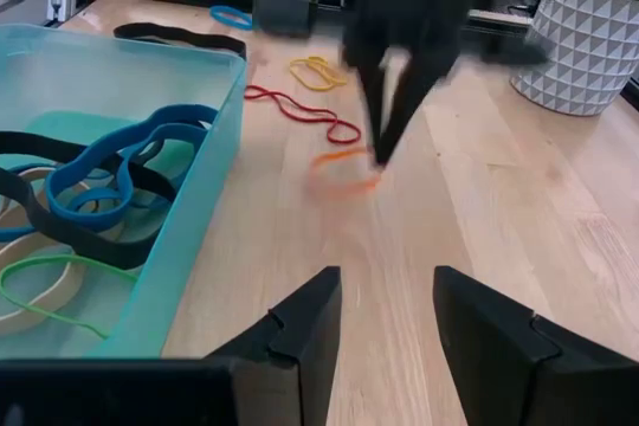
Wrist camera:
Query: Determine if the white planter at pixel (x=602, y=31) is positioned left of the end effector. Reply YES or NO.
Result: NO
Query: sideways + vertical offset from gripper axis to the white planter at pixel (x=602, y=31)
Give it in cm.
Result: Right by 25.0 cm, up by 9.5 cm
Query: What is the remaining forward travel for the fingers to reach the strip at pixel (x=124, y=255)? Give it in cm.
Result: 9.0 cm
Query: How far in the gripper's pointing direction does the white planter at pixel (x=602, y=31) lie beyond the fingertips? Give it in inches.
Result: 13.3 in
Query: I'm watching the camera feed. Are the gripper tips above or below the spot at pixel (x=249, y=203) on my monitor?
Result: Below
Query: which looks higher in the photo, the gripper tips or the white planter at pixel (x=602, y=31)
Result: The white planter at pixel (x=602, y=31)
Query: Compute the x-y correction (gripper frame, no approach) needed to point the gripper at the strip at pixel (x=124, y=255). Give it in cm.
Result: Left by 13.2 cm, down by 3.7 cm
